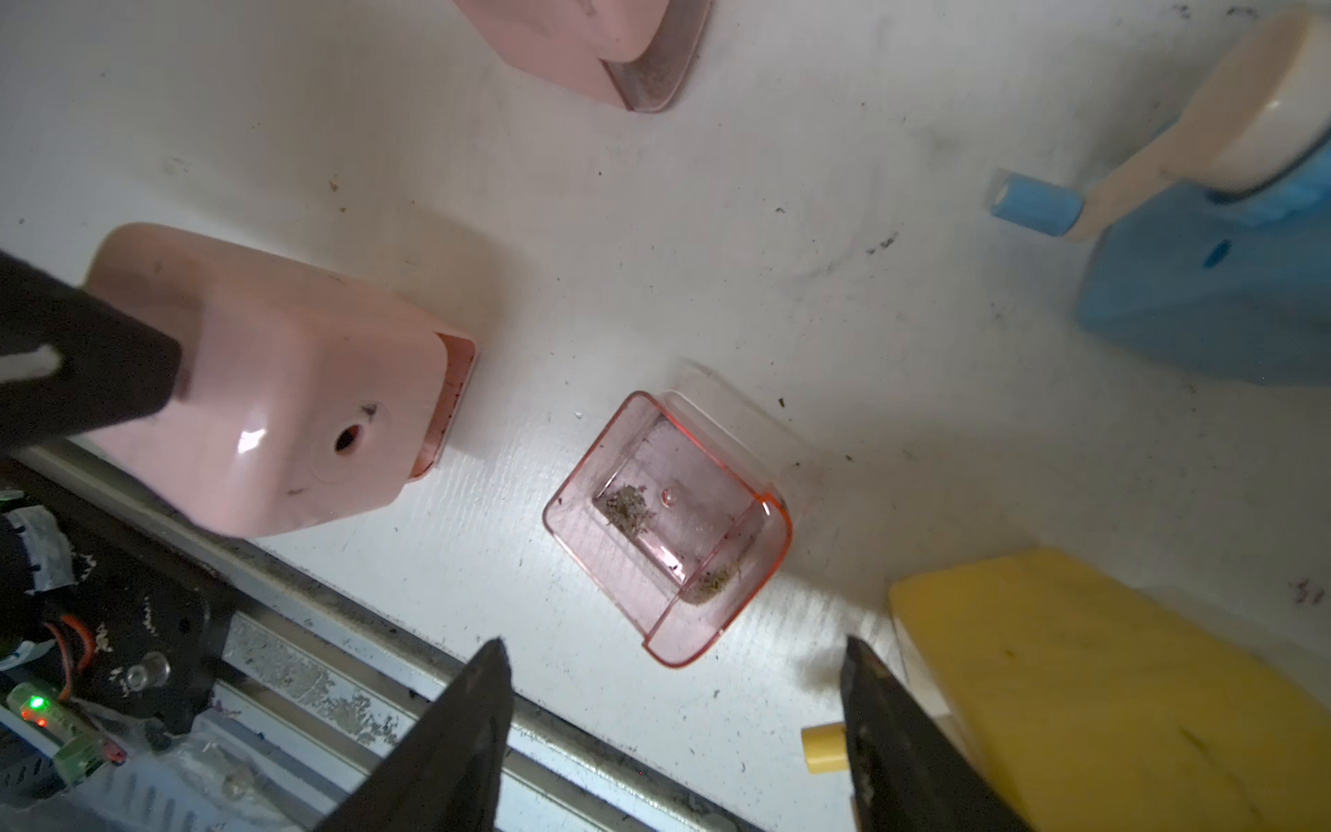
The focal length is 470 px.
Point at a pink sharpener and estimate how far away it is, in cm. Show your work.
Position in the image: (676, 530)
Edge pixels: (591, 448), (747, 604)
Apparent size = sqrt((747 - 591)^2 + (604 - 448)^2) = 221 px
True size ≈ 7.3 cm
Distance = focal length * true size / apparent size = 470 * 7.3 / 221 = 15.5 cm
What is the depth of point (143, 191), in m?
0.20
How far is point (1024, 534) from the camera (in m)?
0.14
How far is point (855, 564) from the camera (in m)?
0.15
